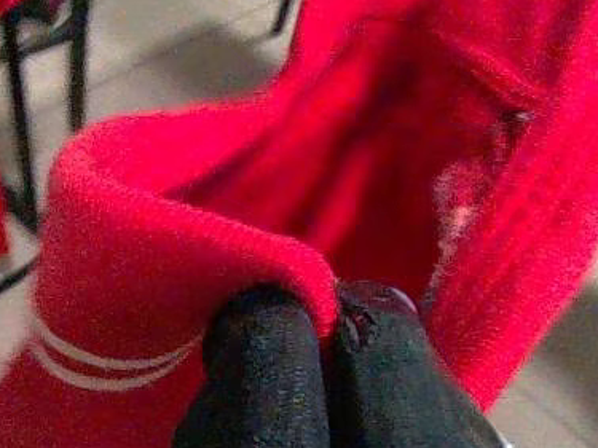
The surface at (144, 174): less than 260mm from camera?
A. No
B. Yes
B
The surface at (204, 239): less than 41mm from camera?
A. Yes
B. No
B
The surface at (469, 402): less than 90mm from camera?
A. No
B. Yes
B
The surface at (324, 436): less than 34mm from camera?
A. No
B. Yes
A
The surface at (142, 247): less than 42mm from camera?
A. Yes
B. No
B
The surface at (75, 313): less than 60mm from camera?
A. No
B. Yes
A
